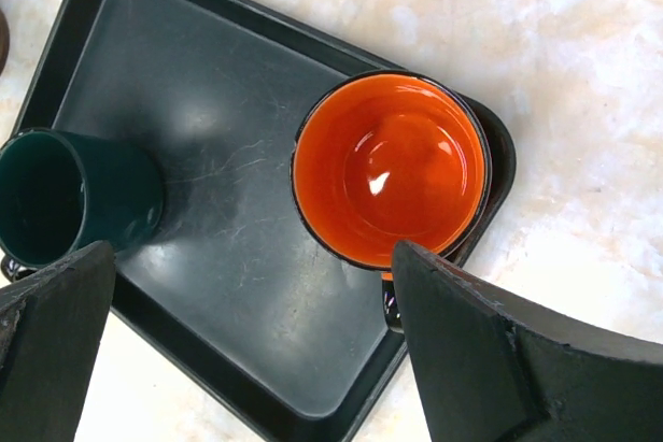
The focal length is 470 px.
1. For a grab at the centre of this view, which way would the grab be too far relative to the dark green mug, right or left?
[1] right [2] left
[1]
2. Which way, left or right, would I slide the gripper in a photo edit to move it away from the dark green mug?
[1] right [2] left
[1]
